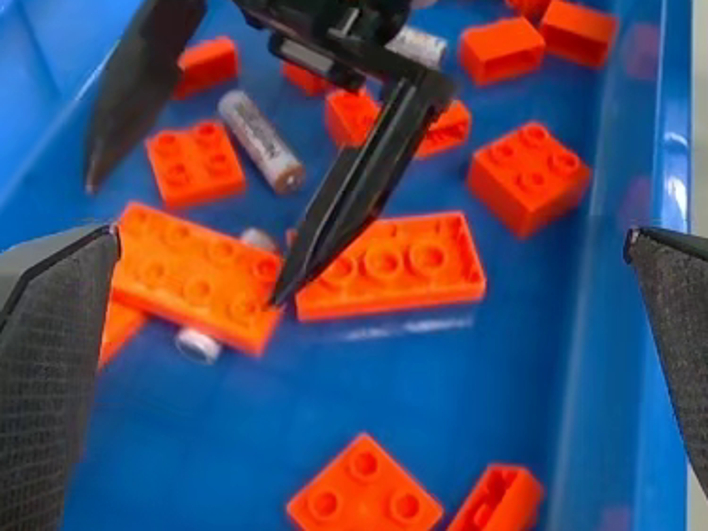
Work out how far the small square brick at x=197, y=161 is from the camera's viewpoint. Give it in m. 0.261 metres.
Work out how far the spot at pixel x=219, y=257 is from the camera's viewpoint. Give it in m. 0.225 metres.
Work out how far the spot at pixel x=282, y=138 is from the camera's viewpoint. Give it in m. 0.269 metres.
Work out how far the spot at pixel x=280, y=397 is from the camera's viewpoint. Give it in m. 0.225 metres.
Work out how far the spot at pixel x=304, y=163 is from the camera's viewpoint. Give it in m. 0.275 metres.
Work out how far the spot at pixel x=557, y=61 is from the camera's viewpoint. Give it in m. 0.311 metres.
